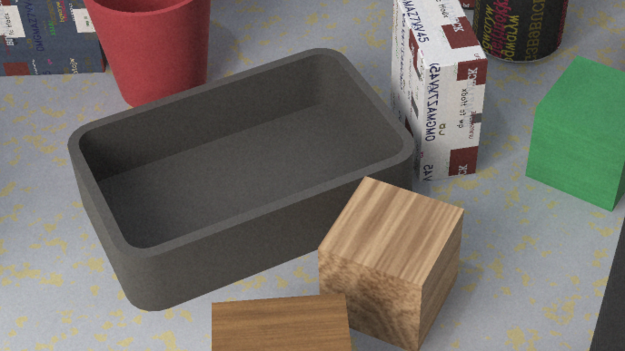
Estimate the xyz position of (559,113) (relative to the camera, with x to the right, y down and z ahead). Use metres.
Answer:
(0.120, -0.030, 0.516)

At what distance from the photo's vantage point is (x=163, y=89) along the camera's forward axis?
582 millimetres

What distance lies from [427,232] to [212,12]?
26.3 cm

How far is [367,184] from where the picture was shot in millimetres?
485

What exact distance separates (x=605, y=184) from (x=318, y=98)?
16.4 centimetres

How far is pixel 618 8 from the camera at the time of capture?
2.146 ft

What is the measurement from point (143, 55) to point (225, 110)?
0.052 meters

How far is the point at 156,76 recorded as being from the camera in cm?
57.3

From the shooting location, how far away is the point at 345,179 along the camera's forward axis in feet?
1.646

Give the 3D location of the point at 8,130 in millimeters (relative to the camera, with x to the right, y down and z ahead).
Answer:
(-170, -25, 591)

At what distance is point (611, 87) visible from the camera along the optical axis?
52.9 cm

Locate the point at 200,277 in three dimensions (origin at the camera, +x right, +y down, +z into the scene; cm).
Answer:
(-5.3, 4.8, 49.5)

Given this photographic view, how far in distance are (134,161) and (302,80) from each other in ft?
0.332

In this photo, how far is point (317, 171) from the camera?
21.91 inches

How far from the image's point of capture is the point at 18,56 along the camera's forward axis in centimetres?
61.3

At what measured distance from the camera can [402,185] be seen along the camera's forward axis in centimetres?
52.1

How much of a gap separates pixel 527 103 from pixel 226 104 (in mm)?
169
